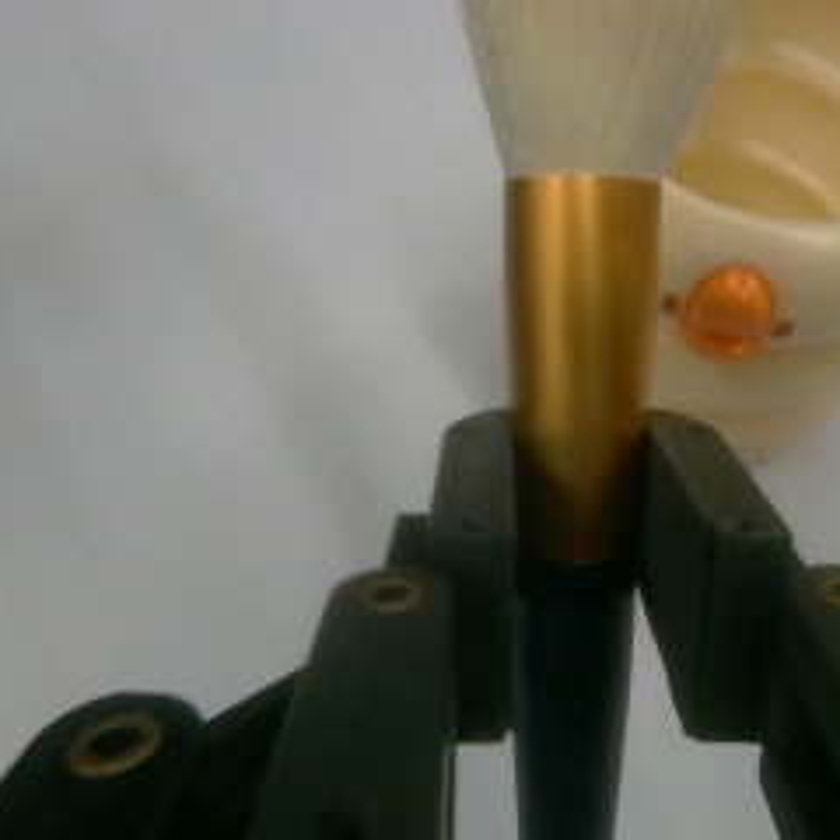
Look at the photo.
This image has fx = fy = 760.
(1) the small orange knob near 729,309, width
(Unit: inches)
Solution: 0.7 in
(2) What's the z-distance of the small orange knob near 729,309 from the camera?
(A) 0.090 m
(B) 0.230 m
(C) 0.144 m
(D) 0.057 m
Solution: C
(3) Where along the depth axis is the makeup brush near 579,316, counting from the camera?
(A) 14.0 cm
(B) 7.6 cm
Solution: B
